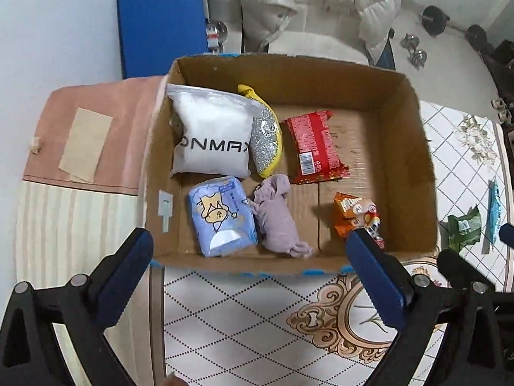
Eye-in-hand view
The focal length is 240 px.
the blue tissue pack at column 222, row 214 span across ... 0.074 metres
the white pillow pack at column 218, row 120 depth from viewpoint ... 0.275 metres
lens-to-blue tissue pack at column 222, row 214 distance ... 0.294 metres
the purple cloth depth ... 0.286 metres
